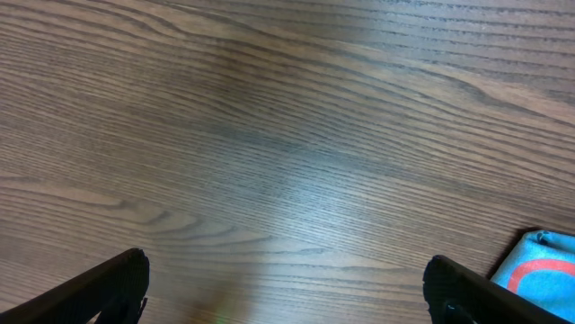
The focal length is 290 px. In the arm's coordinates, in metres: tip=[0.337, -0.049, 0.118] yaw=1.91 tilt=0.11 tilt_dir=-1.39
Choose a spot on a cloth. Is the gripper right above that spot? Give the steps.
Cloth: at (535, 271)
Spot straight below the gripper: (306, 135)
Offset right in the picture ~ 0.189 m
Offset up in the picture ~ -0.103 m
Picture right, in the arm's axes = (cos(yaw), sin(yaw)) = (cos(1.91), sin(1.91)) = (-0.333, 0.943)
Picture up, in the arm's axes = (-sin(yaw), cos(yaw)) = (-0.943, -0.333)
Move = offset right * picture right + offset up * picture up = 0.189 * (-0.333, 0.943) + (-0.103) * (-0.943, -0.333) = (0.034, 0.213) m
Target = tip + move = (0.337, -0.049) + (0.034, 0.213) = (0.371, 0.164) m
Distance to move = sqrt(0.034**2 + 0.213**2) = 0.216 m
Lined up (within 0.02 m)? 0.216 >= 0.02, so no
